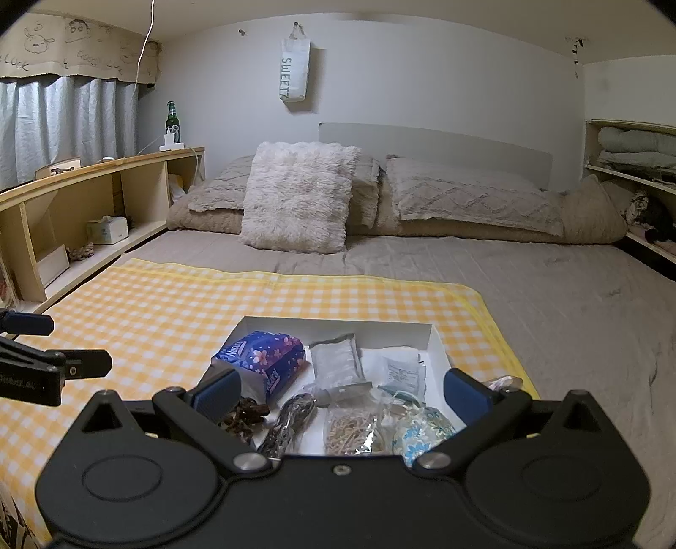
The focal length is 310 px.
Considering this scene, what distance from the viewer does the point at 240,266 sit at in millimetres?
831

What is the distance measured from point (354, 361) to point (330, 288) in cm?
29.9

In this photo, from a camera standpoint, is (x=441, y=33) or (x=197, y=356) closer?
(x=197, y=356)

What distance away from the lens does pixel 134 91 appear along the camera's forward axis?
0.988 metres

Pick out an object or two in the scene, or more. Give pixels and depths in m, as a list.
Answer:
- tissue pack (264, 365): 0.380 m
- white box (437, 344): 0.458 m

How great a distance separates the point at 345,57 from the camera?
109.3cm

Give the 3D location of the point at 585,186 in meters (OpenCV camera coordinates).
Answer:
(1.168, -0.525, 1.136)

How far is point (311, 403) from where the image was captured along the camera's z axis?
381 mm

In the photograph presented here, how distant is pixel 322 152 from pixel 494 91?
0.933 m

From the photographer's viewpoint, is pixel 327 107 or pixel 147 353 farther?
pixel 327 107

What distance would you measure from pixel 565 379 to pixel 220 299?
2.293 feet

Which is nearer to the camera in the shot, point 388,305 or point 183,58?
point 388,305

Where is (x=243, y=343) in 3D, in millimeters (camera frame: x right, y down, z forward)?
(-136, 67, 405)

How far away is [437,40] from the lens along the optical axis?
3.366 feet

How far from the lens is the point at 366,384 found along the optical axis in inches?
15.12

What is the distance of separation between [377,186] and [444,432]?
38.39 inches

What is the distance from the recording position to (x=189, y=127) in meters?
1.234

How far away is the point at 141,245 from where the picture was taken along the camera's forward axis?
3.079ft
